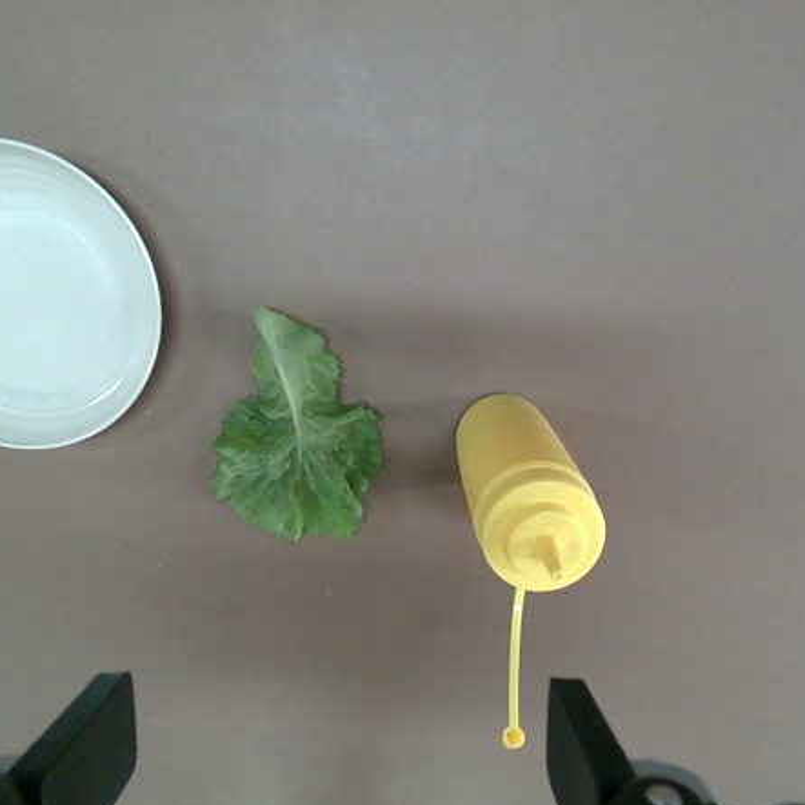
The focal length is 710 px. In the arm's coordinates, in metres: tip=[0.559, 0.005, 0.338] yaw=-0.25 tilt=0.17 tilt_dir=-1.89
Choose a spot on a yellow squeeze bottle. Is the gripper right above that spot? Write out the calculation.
Yellow squeeze bottle: at (538, 518)
Spot straight below the gripper: (379, 388)
Offset right in the picture ≈ 0.078 m
Offset up in the picture ≈ -0.028 m
Picture right, in the arm's axes = (cos(yaw), sin(yaw)) = (cos(-0.25), sin(-0.25)) = (0.969, -0.247)
Picture up, in the arm's axes = (-sin(yaw), cos(yaw)) = (0.247, 0.969)
Move = offset right · picture right + offset up · picture up = 0.078 · (0.969, -0.247) + (-0.028) · (0.247, 0.969) = (0.069, -0.046) m
Goal = tip + move = (0.559, 0.005) + (0.069, -0.046) = (0.628, -0.041) m
Distance to move = √(0.069² + (-0.046)²) = 0.083 m
Lined up (within 0.02 m)? 0.083 ≥ 0.02, so no
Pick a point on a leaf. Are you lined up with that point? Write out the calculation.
Leaf: at (300, 453)
Spot straight below the gripper: (379, 388)
Offset right in the picture ≈ -0.055 m
Offset up in the picture ≈ -0.042 m
Picture right, in the arm's axes = (cos(yaw), sin(yaw)) = (cos(-0.25), sin(-0.25)) = (0.969, -0.247)
Picture up, in the arm's axes = (-sin(yaw), cos(yaw)) = (0.247, 0.969)
Move = offset right · picture right + offset up · picture up = -0.055 · (0.969, -0.247) + (-0.042) · (0.247, 0.969) = (-0.064, -0.027) m
Goal = tip + move = (0.559, 0.005) + (-0.064, -0.027) = (0.495, -0.022) m
Distance to move = √((-0.064)² + (-0.027)²) = 0.069 m
Lined up (within 0.02 m)? 0.069 ≥ 0.02, so no
